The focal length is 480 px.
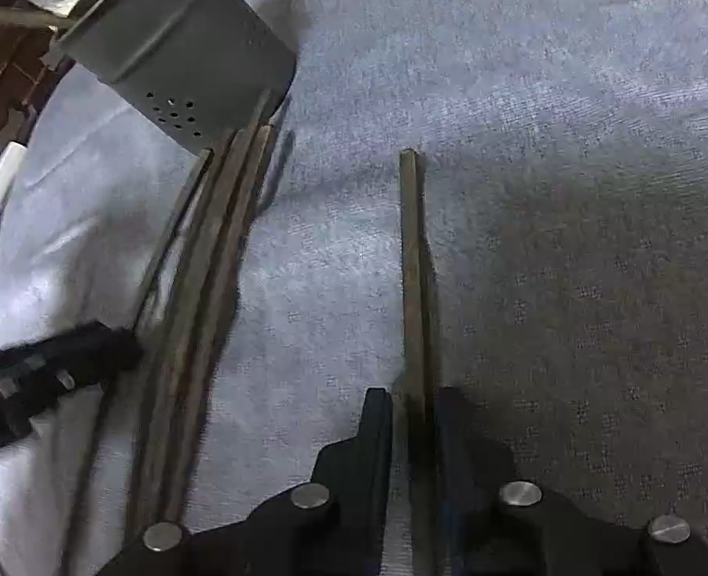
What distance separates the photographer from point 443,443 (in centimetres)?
9.7

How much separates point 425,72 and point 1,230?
459 mm

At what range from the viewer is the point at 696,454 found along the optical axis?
90 mm

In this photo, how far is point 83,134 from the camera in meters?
0.364

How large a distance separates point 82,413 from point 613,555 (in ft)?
0.794

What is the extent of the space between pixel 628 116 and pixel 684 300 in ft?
0.210

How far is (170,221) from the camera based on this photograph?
21.9cm

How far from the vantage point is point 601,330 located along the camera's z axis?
0.373 ft

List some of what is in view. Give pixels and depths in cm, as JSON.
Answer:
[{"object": "single chopstick", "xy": [417, 256], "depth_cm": 14.8}]

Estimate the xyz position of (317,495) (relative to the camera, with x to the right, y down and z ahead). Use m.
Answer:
(-0.007, 0.038, 0.083)

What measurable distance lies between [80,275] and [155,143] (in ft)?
0.304

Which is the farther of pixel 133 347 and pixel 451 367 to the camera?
pixel 133 347

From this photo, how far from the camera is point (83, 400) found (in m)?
0.221

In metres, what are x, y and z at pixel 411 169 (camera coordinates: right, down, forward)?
(0.019, -0.040, 0.162)

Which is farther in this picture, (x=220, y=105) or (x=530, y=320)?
(x=220, y=105)

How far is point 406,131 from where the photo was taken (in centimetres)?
17.2

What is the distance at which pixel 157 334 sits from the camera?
200mm

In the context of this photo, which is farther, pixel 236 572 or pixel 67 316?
pixel 67 316
